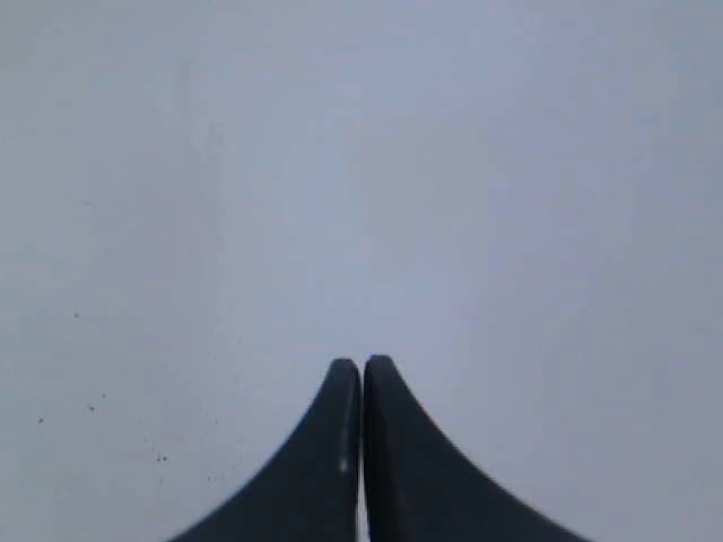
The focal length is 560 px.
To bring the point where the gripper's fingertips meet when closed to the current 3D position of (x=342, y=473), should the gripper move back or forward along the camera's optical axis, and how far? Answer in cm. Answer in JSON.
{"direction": "back", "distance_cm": 4.5}

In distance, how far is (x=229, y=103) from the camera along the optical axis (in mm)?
718

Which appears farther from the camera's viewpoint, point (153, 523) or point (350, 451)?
point (153, 523)

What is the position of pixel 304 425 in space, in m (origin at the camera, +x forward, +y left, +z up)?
(0.087, 0.009, -0.028)

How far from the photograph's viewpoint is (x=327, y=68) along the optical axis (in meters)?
0.702

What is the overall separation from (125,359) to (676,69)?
759mm

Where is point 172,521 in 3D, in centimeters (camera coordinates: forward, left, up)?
(71.2, 23.8, -34.7)

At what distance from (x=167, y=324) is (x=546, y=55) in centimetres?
57.6

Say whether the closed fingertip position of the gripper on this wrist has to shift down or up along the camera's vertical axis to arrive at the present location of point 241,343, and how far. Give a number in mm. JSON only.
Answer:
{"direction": "down", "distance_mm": 91}

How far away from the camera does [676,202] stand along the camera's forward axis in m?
0.641

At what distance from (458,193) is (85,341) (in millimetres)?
523

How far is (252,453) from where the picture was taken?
0.700 m

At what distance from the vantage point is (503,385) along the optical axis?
0.659 meters

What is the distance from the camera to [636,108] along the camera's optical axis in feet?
2.124

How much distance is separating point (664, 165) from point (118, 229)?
2.225 ft

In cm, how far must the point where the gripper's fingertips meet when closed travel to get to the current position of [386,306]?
56.6

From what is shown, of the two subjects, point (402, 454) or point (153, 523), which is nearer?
point (402, 454)

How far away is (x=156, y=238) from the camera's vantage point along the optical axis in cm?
73.0

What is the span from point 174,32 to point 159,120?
0.381 ft

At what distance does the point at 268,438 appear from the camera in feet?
2.291

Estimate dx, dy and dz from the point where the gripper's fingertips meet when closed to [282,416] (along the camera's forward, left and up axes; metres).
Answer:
(0.577, 0.095, -0.179)

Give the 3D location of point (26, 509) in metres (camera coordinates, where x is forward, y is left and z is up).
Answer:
(0.743, 0.442, -0.348)

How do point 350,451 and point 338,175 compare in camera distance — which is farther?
point 338,175

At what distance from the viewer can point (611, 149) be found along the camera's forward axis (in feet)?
2.139

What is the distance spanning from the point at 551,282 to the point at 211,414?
450mm
